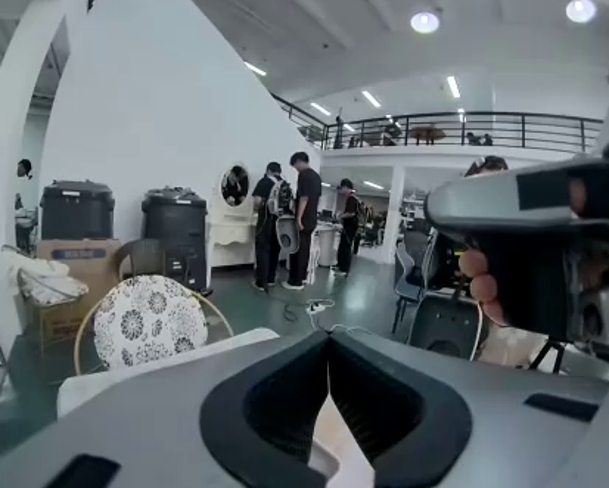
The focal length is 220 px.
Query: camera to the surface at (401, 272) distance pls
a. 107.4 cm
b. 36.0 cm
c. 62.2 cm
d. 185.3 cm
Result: d.
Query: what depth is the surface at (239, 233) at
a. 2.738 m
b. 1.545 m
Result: a.
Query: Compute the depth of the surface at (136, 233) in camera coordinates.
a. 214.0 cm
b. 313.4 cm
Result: a.
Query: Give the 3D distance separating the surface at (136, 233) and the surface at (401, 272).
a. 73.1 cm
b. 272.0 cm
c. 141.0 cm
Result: b.
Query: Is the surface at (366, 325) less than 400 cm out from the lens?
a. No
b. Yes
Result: b.
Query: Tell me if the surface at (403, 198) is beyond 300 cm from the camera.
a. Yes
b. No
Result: a.
